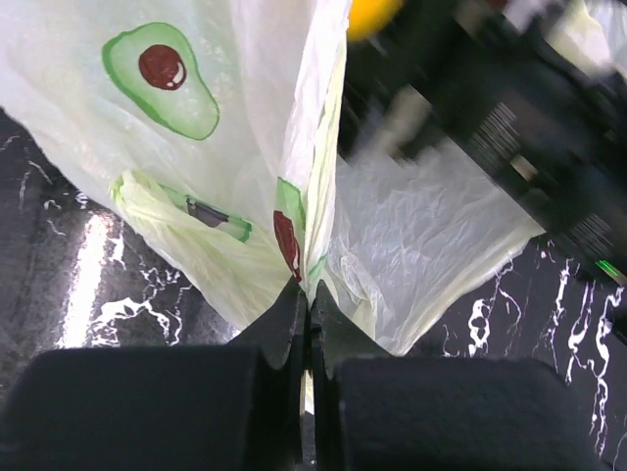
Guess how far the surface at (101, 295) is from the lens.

243 millimeters.

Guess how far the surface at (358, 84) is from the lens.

188 millimeters.

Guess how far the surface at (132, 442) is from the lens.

30 millimeters.

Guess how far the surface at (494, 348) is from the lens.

352 millimeters.

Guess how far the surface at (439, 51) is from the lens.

153 millimeters.

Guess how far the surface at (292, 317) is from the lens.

104 millimeters.

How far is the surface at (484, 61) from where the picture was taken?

153 millimeters.

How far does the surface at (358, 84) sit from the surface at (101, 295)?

202 millimeters.

